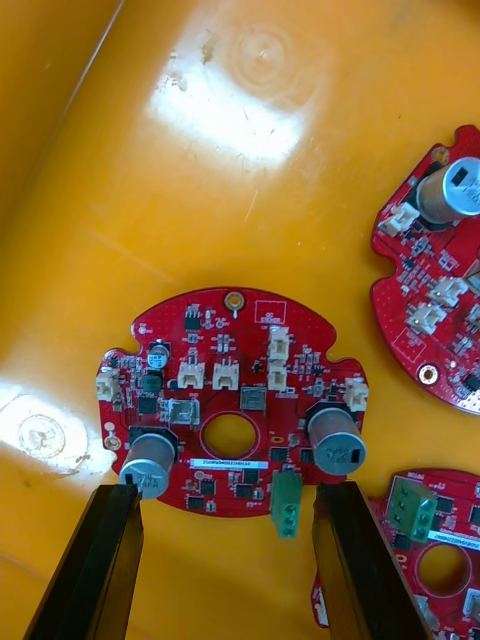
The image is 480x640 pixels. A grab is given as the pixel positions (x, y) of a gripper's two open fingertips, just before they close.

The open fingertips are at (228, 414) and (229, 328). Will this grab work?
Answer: Yes

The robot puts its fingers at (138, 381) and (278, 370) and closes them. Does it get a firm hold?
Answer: No

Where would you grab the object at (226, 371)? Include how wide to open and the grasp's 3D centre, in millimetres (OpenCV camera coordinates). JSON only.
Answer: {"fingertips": [[207, 332], [207, 409]], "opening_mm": 28, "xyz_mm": [-8, 20, 128]}

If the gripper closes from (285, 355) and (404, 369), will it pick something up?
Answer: No

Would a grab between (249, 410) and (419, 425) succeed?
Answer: Yes

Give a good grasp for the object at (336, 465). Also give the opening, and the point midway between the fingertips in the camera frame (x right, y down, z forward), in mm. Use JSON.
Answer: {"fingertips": [[277, 412], [392, 421]], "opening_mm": 38, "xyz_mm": [34, 35, 130]}

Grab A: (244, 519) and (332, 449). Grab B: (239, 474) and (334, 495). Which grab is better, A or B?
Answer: B

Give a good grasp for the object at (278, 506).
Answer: [[241, 488], [325, 502]]

